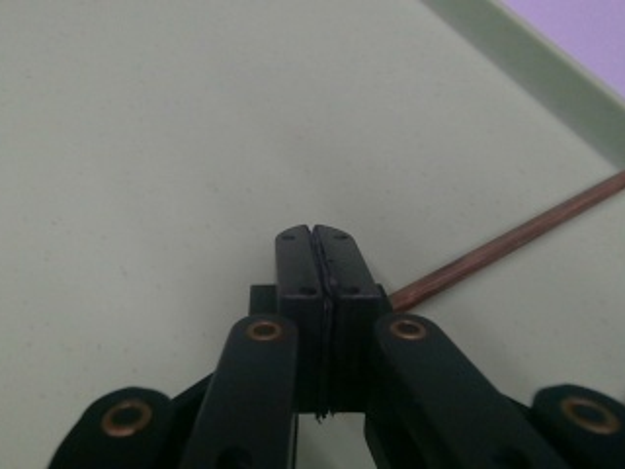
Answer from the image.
Q1. between point <98, 311> and point <604, 69> which is further from camera
A) point <98, 311>
B) point <604, 69>
A1. B) point <604, 69>

Q2. Which would the camera see as farther away: point <264, 350> or the green tray @ <75, 147>?
A) point <264, 350>
B) the green tray @ <75, 147>
A2. B) the green tray @ <75, 147>

Q3. Measured from the camera, is point <334, 49> farther than the brown chopstick @ <510, 237>?
A) No
B) Yes
A3. B) Yes

Q4. how much farther is point <317, 122> compared to point <268, 296>
A) 4.2in
B) 1.4in
C) 2.0in
D) 2.9in
A4. C) 2.0in

Q5. distance camera point <446, 88>
A) 2.9in
B) 5.5in
C) 20.4in
D) 10.6in
A5. B) 5.5in

Q6. How far is point <264, 350> from the brown chopstick @ <510, 237>?
A) 1.7in
B) 3.3in
A6. B) 3.3in

